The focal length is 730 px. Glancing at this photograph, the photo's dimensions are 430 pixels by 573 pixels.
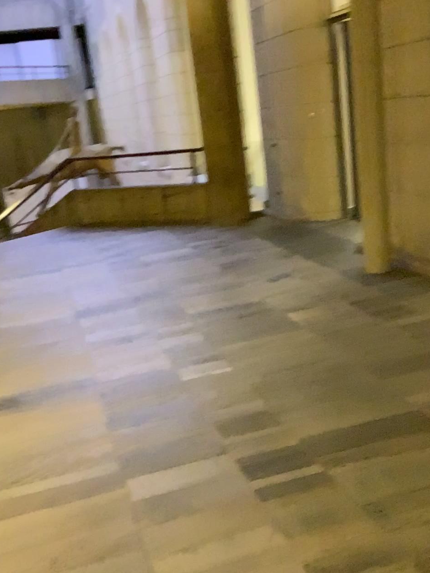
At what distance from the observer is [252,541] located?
8.00ft

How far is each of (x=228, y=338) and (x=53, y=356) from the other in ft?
3.68

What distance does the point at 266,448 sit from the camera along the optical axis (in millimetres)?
3114

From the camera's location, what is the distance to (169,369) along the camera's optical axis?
4.22 m

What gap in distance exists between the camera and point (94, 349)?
4739mm

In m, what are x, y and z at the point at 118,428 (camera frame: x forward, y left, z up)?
(3.53, 0.46, -0.68)

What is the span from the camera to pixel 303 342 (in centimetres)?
434

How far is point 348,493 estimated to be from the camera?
266 centimetres

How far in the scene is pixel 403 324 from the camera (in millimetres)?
4383

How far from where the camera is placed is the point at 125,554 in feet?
8.08

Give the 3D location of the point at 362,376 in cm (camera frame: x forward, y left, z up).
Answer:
(373, -76, -47)

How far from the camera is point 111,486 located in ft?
9.70

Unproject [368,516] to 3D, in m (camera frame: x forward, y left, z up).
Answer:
(2.48, -0.53, -0.80)
